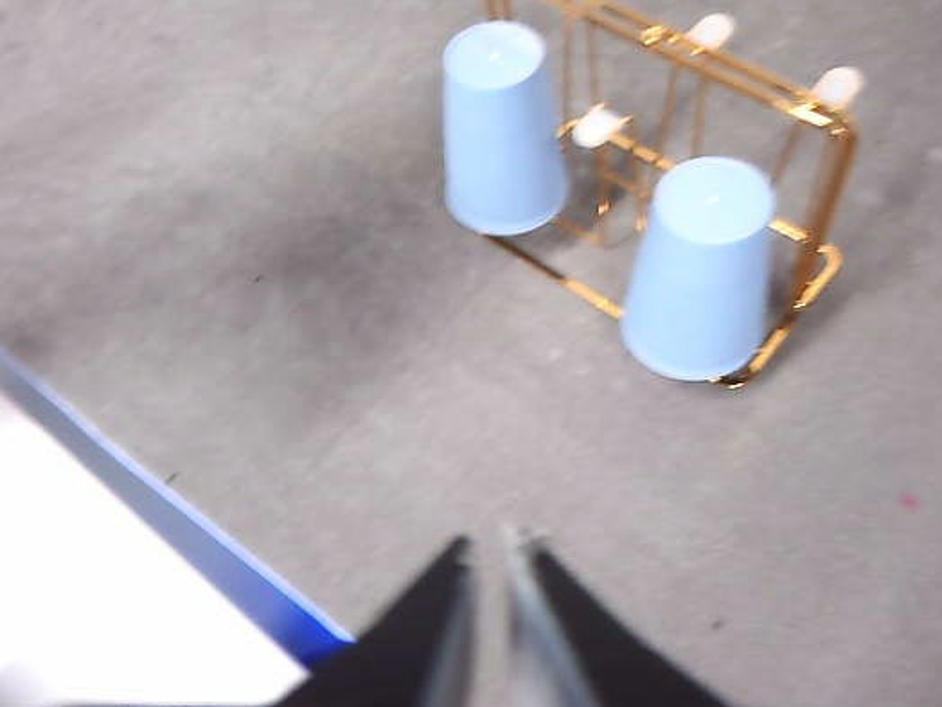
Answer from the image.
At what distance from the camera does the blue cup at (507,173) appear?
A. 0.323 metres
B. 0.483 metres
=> B. 0.483 metres
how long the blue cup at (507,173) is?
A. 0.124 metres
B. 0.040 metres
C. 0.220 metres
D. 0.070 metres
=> A. 0.124 metres
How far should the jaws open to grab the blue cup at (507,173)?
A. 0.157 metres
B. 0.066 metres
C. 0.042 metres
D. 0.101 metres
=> B. 0.066 metres
